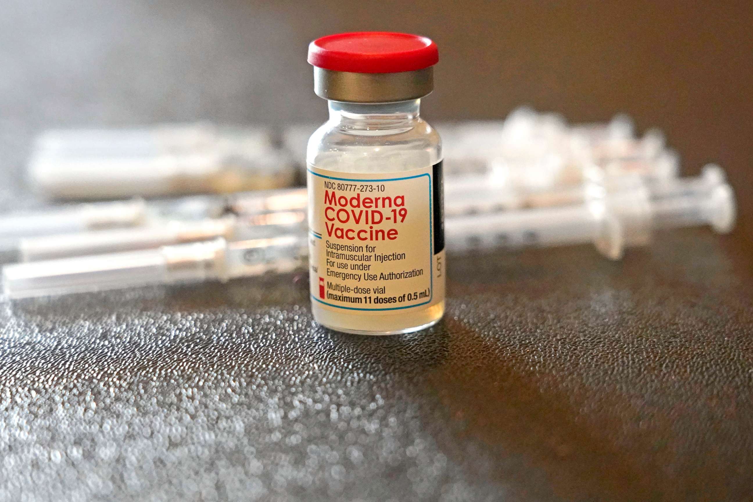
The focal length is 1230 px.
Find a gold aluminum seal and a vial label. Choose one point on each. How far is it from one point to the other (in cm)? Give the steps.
Gold aluminum seal: pixel (373, 86), depth: about 20.0 cm
Vial label: pixel (376, 240), depth: about 20.8 cm
Gap across the image: about 2.5 cm
Depth gap = 20.8 - 20.0 = 0.8 cm
Total distance = sqrt(gap across the image^2 + depth gap^2) = sqrt(2.5^2 + 0.8^2) = 2.6 cm
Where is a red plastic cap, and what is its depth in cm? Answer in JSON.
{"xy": [373, 53], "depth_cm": 19.9}
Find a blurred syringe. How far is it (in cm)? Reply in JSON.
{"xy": [603, 217], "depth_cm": 26.0}
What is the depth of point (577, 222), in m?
0.261
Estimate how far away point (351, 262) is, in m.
0.210
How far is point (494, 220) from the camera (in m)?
0.262
